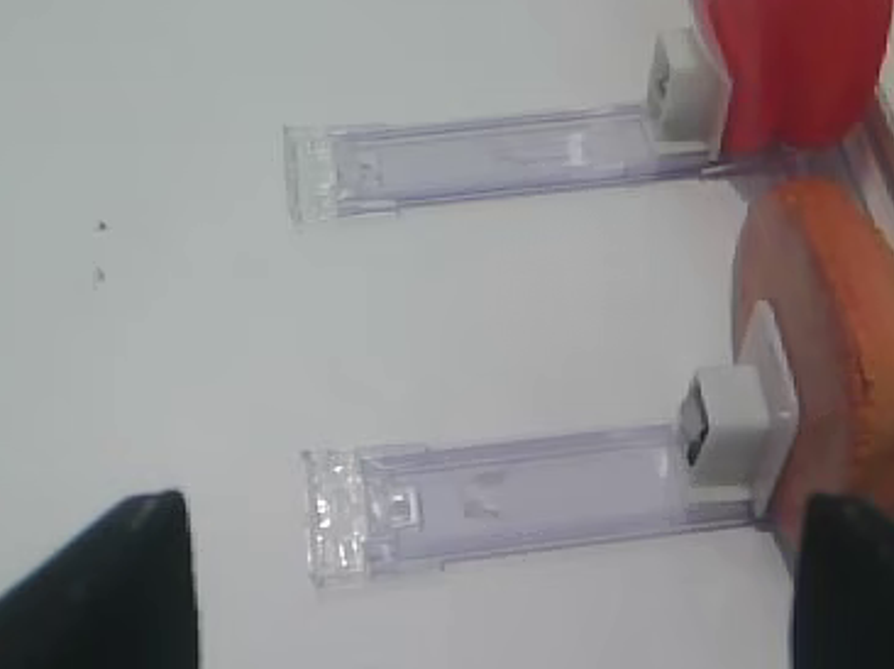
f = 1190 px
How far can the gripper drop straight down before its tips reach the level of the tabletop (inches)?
7.8 inches.
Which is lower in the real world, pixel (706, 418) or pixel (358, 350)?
Pixel (358, 350).
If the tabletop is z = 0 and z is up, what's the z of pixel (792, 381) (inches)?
2.3 inches.
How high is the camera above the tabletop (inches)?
12.3 inches.
